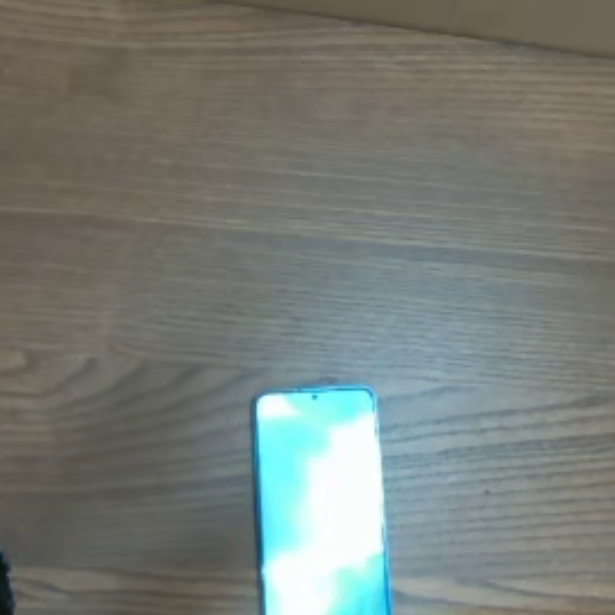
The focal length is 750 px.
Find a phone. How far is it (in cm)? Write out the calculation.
Pixel: (315, 424)
Edge pixels: (257, 528), (384, 522)
Size in pixels = sqrt((384 - 257)^2 + (528 - 522)^2) = 127 px
True size: about 7.7 cm
Distance from the camera = focal length * true size / size in pixels = 750 * 7.7 / 127 = 45.5 cm
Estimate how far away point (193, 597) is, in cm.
43.8
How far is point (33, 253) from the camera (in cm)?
46.7
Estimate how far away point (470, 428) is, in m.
0.488
